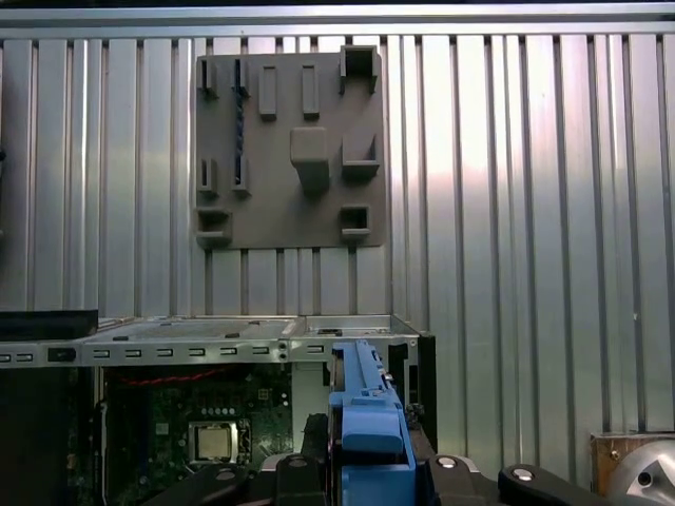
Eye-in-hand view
1. Checking: how far is pixel (347, 419) from my camera right now?
roughly 12.5 cm
2. 30 cm: is pixel (624, 90) farther than that from the camera? (Y/N)
Y
3. If I'm looking through this camera, how far away is pixel (36, 186)?
roughly 46.2 cm
4. Checking: how far is pixel (471, 240) from my camera right now?
roughly 46.2 cm
5. In terms of distance from the camera, does pixel (431, 191) exceed pixel (250, 320)? (Y/N)
Y
